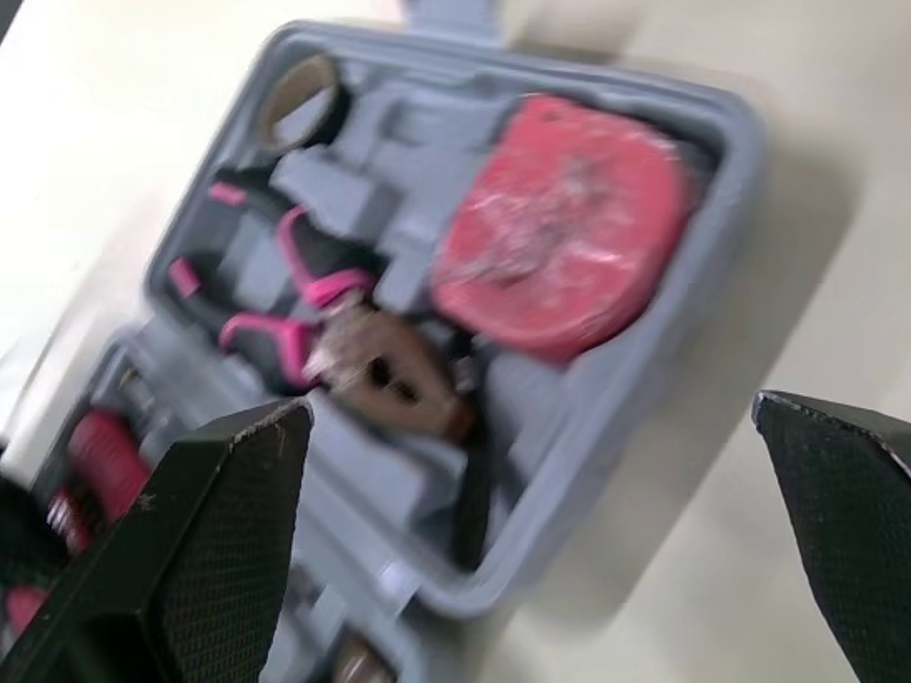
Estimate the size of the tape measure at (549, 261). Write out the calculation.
Actual span: about 5.8 cm
Edges: (508, 347), (620, 115)
Span in pixels = sqrt((620 - 508)^2 + (347 - 115)^2) = 258 px
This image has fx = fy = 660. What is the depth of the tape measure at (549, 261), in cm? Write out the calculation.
Distance from the camera = focal length * actual span / span in pixels = 660 * 5.8 / 258 = 14.8 cm
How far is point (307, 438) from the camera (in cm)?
10.2
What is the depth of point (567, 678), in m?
0.138
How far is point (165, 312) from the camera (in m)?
0.256
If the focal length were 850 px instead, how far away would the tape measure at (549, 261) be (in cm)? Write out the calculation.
Distance from the camera = focal length * actual span / span in pixels = 850 * 5.8 / 258 = 19.1 cm
